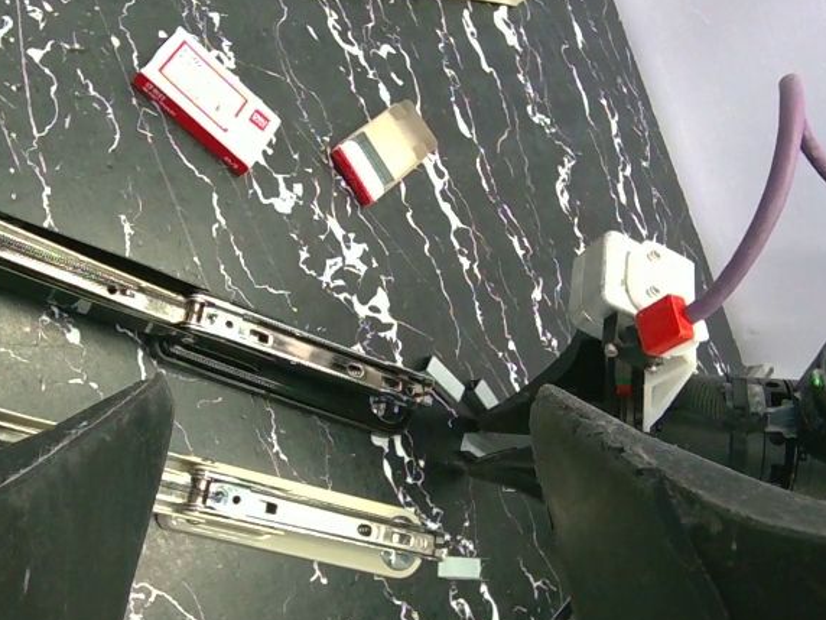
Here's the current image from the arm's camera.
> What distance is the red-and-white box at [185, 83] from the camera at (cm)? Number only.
30.6
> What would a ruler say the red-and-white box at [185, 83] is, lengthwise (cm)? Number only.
6.8
